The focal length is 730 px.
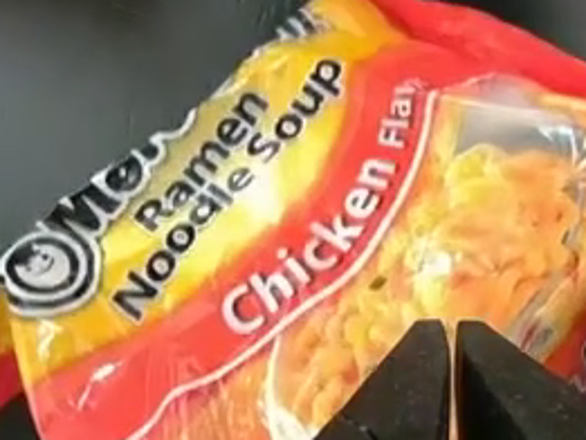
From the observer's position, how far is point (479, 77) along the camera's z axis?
0.486 feet

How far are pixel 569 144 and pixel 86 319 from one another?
3.87 inches

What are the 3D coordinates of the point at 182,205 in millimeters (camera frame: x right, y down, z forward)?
(-22, -3, 153)

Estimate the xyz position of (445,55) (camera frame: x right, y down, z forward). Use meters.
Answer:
(0.033, -0.036, 0.156)

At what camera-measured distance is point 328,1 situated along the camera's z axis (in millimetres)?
175

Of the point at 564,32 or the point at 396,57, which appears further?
the point at 564,32

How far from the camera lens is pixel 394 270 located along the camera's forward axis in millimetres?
130

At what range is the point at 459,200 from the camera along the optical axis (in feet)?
0.43

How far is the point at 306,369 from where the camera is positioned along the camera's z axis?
0.13 meters

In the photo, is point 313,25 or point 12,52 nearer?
point 313,25

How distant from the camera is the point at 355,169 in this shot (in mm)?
142

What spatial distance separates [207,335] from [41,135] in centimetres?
13.0

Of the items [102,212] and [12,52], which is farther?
[12,52]

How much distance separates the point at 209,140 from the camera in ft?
0.53

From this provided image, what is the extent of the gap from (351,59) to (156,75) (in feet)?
0.30

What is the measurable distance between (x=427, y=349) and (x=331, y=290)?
4.2cm

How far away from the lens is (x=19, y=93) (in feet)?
0.83

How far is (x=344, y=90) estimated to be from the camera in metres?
0.15

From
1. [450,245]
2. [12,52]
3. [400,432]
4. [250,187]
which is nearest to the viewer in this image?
[400,432]

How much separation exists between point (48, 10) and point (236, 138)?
0.15 metres

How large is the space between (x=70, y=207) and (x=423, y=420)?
0.354 ft

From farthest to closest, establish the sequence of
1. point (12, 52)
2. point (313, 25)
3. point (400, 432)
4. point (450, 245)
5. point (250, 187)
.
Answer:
1. point (12, 52)
2. point (313, 25)
3. point (250, 187)
4. point (450, 245)
5. point (400, 432)

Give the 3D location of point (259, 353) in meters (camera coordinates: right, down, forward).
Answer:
(-0.006, 0.024, 0.131)
